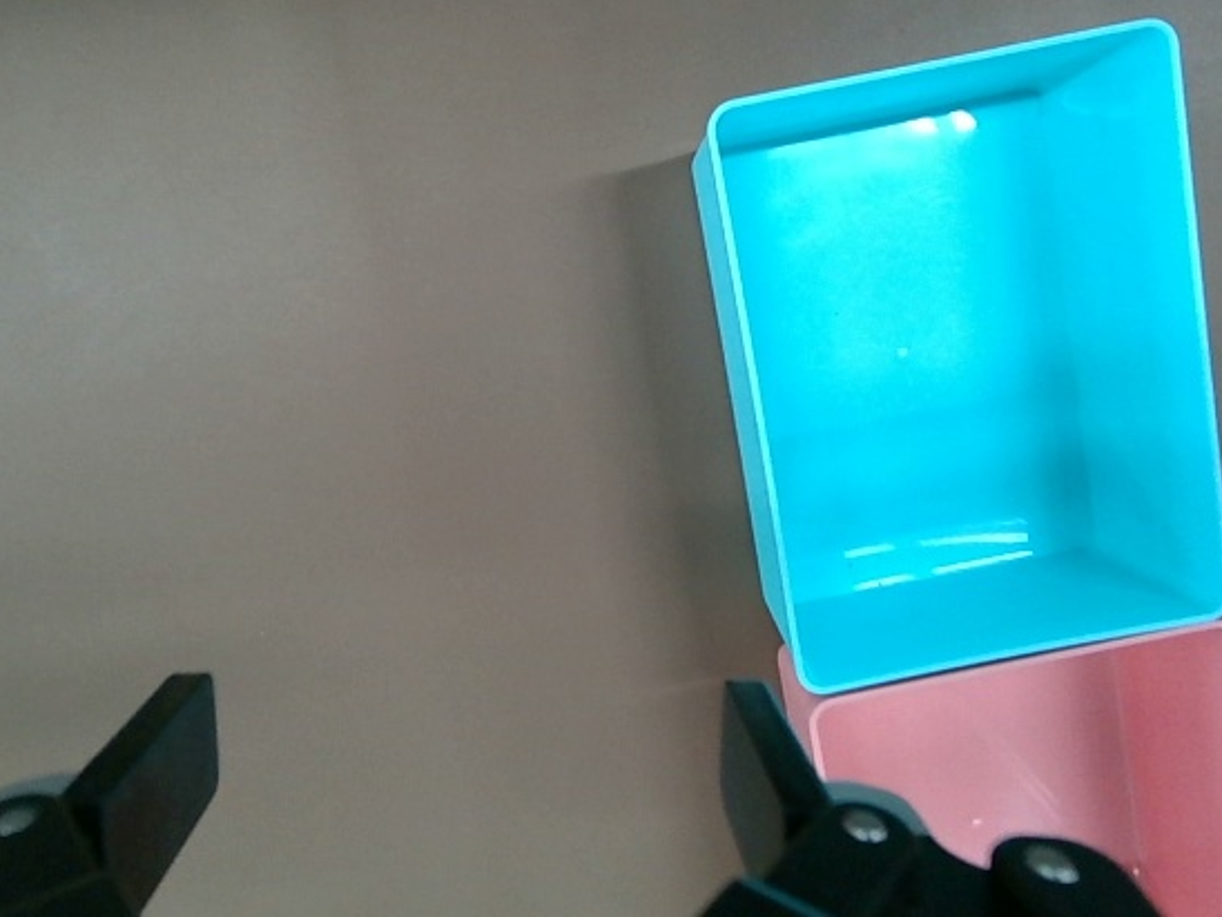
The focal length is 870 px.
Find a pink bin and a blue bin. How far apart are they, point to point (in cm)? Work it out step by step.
Pink bin: at (1104, 748), depth ≈ 57.7 cm
Blue bin: at (953, 246), depth ≈ 54.3 cm
Offset in the image plane ≈ 35.4 cm
Depth offset = 57.7 - 54.3 = 3.4 cm
Total distance = √(offset in the image plane² + depth offset²) = √(35.4² + 3.4²) = 35.6 cm
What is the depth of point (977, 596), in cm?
52.9
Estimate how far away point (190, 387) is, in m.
0.550
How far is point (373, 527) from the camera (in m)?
0.561
